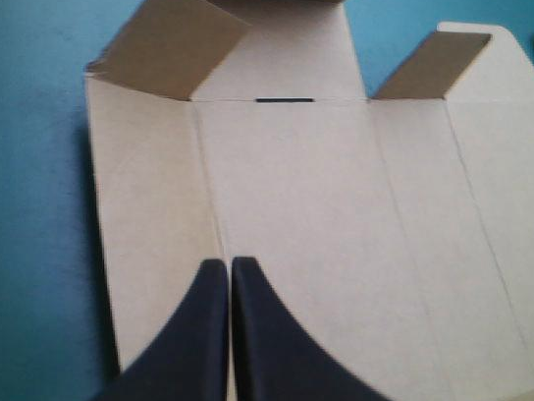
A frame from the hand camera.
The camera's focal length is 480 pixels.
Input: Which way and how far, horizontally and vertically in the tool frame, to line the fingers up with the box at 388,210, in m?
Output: It's 0.146 meters to the right and 0.118 meters down.
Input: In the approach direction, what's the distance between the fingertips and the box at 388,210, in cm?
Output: 28.9 centimeters in the pointing direction.
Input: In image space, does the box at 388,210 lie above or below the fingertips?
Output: In the photo, the box at 388,210 is above the fingertips.
